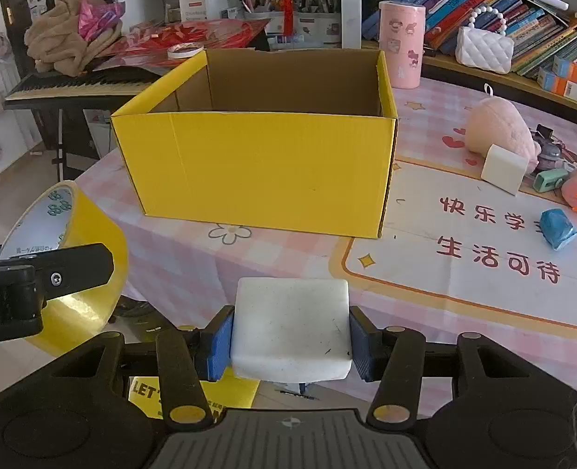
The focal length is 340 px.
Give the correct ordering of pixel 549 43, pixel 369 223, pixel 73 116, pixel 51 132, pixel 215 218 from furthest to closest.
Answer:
pixel 51 132 → pixel 73 116 → pixel 549 43 → pixel 215 218 → pixel 369 223

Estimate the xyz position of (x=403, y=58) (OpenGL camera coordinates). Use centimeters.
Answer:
(21.2, 32.3, -55.6)

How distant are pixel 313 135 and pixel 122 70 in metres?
0.660

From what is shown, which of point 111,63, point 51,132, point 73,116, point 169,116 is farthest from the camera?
point 51,132

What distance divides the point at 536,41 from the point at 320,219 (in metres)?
0.711

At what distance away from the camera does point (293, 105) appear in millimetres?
470

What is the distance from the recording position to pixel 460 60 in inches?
23.89

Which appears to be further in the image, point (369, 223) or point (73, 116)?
point (73, 116)

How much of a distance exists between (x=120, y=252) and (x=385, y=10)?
0.603 m

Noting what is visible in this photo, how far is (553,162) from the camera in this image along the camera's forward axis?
0.358m

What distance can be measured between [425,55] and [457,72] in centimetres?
8.2

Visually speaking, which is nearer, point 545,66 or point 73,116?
point 545,66

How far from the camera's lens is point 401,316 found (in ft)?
0.840

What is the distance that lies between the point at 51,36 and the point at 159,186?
103.5 cm

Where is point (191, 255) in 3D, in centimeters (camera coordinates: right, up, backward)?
(-9.4, -2.0, -32.7)

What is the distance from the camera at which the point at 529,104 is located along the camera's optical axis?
0.598 metres

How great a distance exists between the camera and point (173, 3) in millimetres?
1029

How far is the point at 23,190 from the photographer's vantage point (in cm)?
178.3

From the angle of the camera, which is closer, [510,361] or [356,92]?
[510,361]

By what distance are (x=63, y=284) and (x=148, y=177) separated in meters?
0.225

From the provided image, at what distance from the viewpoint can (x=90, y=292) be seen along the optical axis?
0.135 meters

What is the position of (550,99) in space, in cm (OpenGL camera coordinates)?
(57.4, 29.4, -55.7)

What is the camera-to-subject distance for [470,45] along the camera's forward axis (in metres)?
0.576
